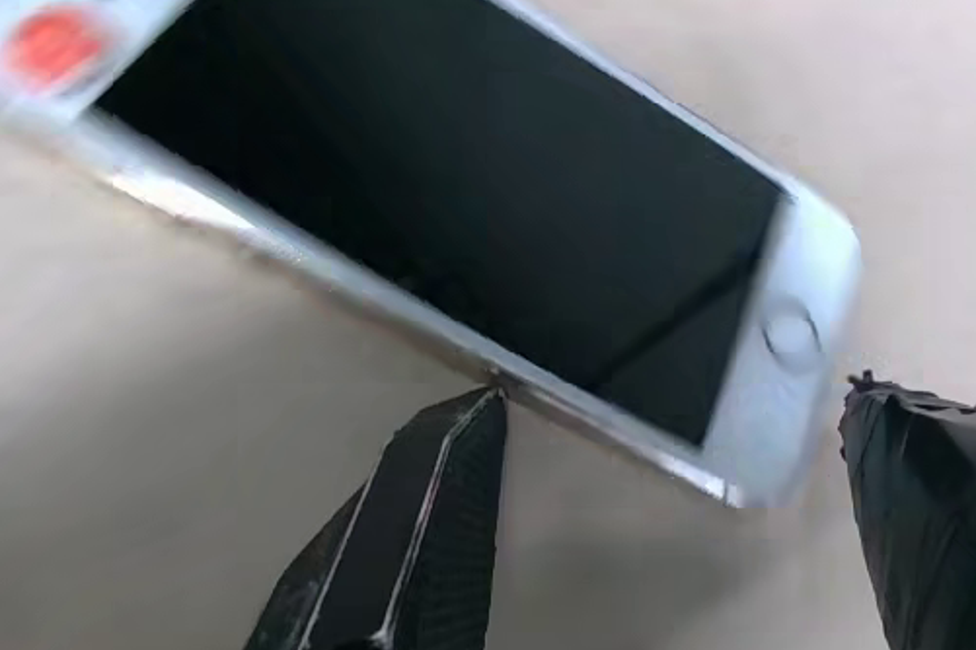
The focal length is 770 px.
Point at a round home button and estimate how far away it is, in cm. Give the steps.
Position in the image: (791, 333)
Edges: (776, 304), (808, 368)
Apparent size = sqrt((808 - 776)^2 + (368 - 304)^2) = 72 px
Actual size ≈ 1.1 cm
Distance from the camera = focal length * actual size / apparent size = 770 * 1.1 / 72 = 11.8 cm
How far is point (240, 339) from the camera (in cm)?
9.1
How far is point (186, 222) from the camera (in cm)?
9.1
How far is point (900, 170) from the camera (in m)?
0.14
